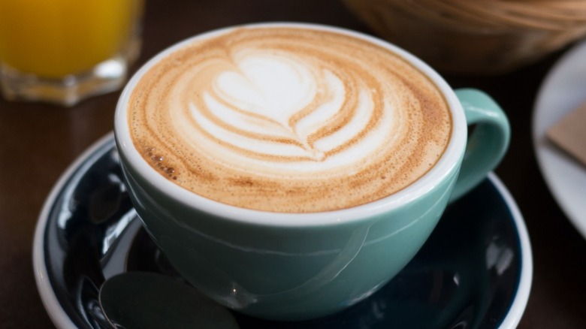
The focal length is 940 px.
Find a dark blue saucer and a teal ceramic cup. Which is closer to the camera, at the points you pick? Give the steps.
Dark blue saucer: pixel (412, 300), depth ≈ 30.3 cm
Teal ceramic cup: pixel (310, 240), depth ≈ 25.2 cm
Depths: 25.2 < 30.3
Closer to the camera: teal ceramic cup
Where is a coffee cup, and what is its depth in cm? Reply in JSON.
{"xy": [297, 161], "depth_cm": 27.0}
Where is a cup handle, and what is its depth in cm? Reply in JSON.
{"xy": [480, 138], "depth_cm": 32.8}
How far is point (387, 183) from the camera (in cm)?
26.3
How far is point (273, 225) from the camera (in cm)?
24.8
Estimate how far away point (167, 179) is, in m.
0.26
